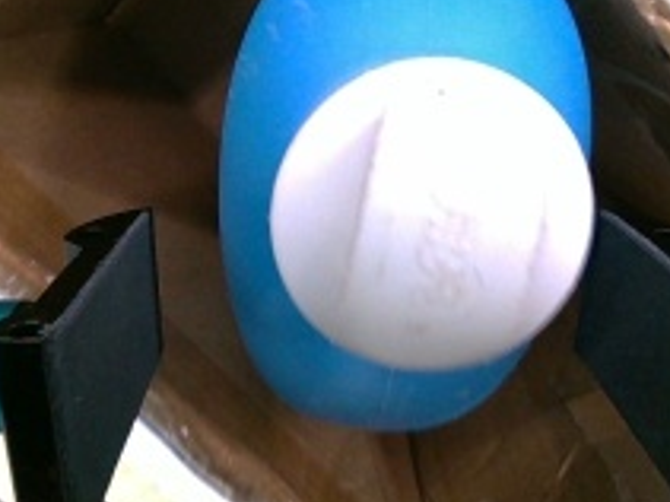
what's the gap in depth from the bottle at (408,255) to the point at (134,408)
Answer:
26 mm more distance.
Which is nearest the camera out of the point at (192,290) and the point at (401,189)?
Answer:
The point at (401,189).
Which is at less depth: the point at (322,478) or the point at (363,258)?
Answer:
Pretty sure it's the point at (363,258).
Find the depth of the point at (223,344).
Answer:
Maybe 136 mm.
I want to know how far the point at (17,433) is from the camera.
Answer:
Looks like 70 mm.
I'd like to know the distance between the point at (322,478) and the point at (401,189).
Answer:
About 93 mm.
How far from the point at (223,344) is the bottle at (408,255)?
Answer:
The distance is about 79 mm.
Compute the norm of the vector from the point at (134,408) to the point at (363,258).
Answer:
I get 43 mm.
